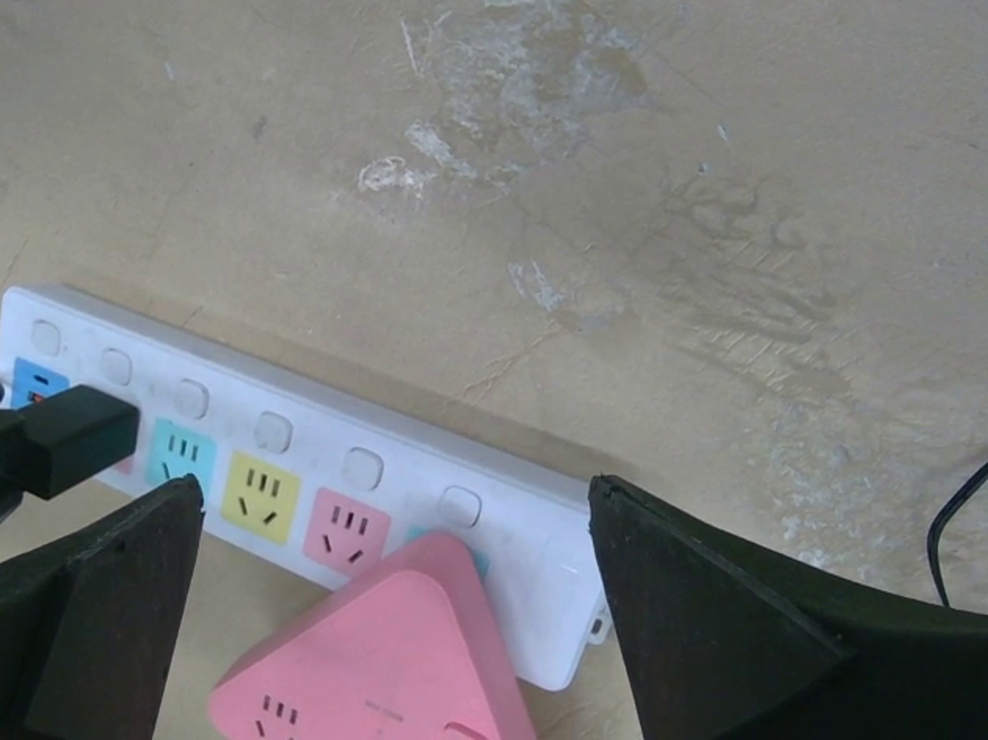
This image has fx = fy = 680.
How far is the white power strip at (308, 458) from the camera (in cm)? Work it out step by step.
Physical size ~ 8.0 cm
Edges: (263, 556), (339, 393)
Size in the image = sqrt((339 - 263)**2 + (556 - 393)**2) = 180 px
Distance = focal length * physical size / size in the image = 680 * 8.0 / 180 = 30.2 cm
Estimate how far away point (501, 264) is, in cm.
27.3
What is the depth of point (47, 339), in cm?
31.7
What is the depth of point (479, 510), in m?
0.261
